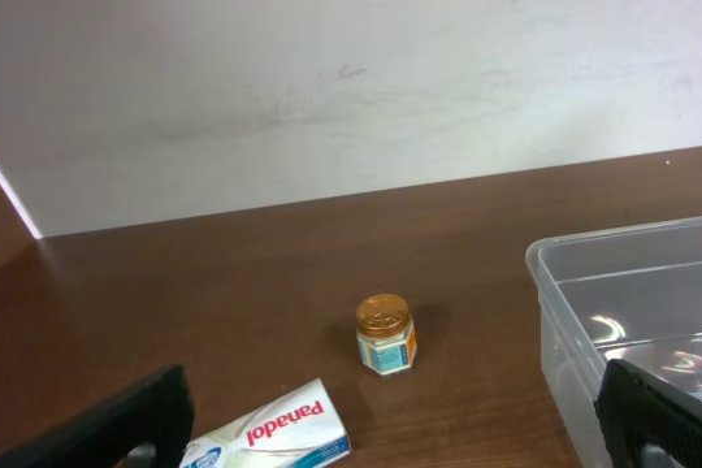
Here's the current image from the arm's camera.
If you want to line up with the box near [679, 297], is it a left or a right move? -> right
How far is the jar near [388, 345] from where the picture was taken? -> 0.307 m
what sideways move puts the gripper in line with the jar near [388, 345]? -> left by 0.007 m
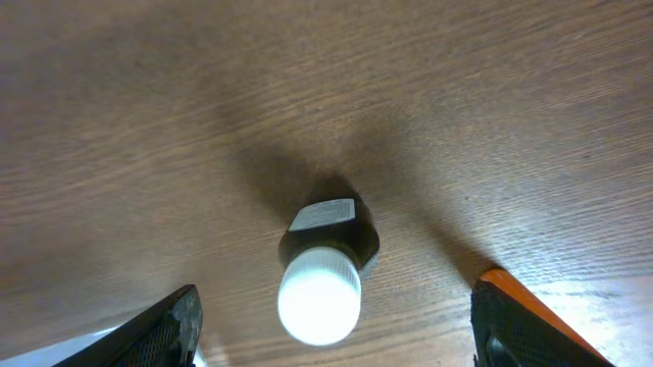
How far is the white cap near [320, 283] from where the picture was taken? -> 0.116 m
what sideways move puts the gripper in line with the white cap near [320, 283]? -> left by 0.001 m
